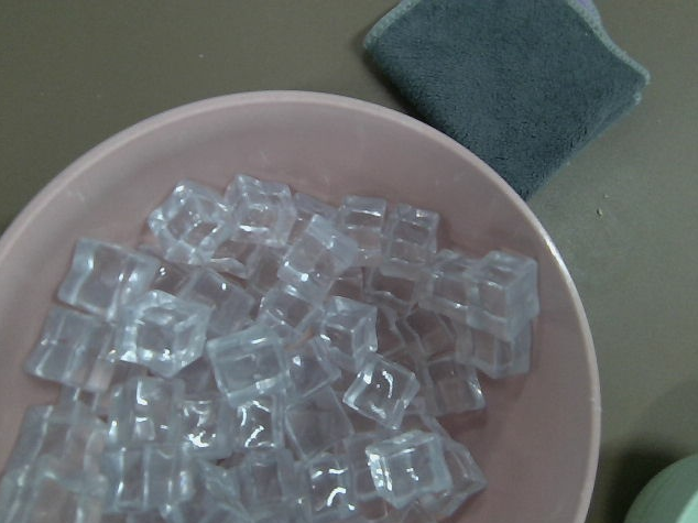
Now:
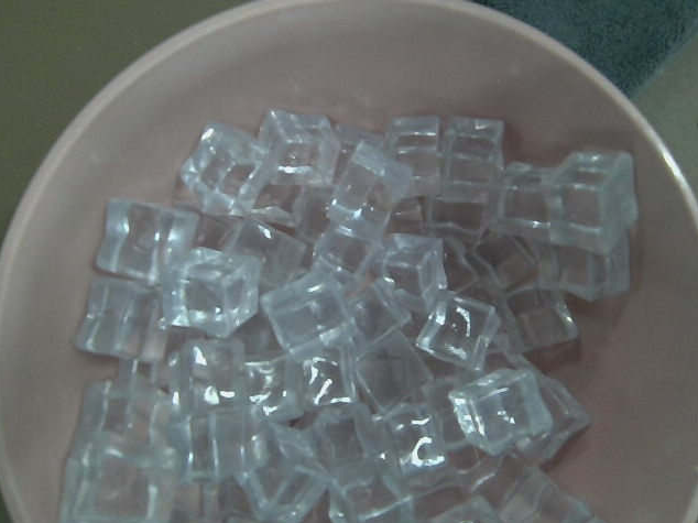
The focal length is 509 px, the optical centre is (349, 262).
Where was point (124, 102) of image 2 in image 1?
[109, 159]
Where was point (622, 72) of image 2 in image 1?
[534, 162]
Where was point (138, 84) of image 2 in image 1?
[123, 145]
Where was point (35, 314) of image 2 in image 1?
out of view
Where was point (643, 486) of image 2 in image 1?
out of view
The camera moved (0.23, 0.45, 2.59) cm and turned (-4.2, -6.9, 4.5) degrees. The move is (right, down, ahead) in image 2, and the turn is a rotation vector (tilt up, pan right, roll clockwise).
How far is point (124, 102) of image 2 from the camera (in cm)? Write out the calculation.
Same point in image 1: (109, 159)
Lens distortion: small
With the camera's turn undone = (109, 159) rotated by (4.2, 6.9, -4.5) degrees = (169, 142)
Parallax in x = 169 − 124 = 45 px
Pixels from centre = 169 − 349 = -180 px
Depth = (focal length × move right − pixels from centre × move ahead) / parallax = (509 × 0.23 − (-180) × 2.59) / 45 = (117.07 − (-466.2)) / 45 = 583.27 / 45 = 13.0 cm
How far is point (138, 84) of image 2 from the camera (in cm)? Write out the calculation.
Same point in image 1: (123, 145)
Lens distortion: small
With the camera's turn undone = (123, 145) rotated by (4.2, 6.9, -4.5) degrees = (180, 127)
Parallax in y = 127 − 84 = 43 px
Pixels from centre = 127 − 262 = -135 px
Depth = (focal length × move down − pixels from centre × move ahead) / parallax = (509 × 0.45 − (-135) × 2.59) / 43 = (229.05 − (-349.65)) / 43 = 578.7 / 43 = 13.5 cm
